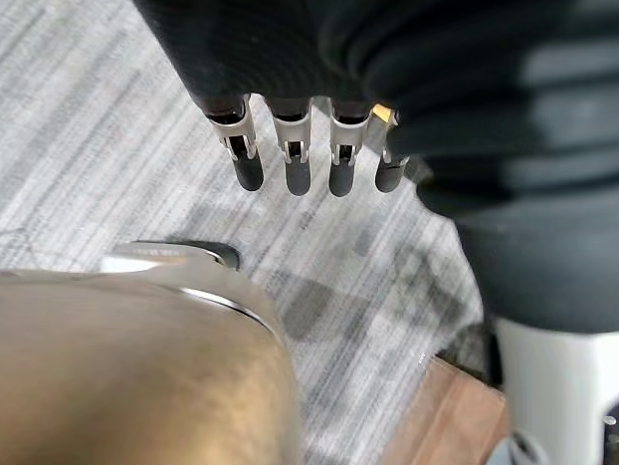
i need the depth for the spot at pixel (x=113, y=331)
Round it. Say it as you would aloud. Nine centimetres
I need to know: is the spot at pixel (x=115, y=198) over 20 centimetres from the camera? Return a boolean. True
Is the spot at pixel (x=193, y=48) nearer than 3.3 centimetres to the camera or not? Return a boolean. False
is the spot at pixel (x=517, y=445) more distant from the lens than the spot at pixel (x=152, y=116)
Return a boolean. False
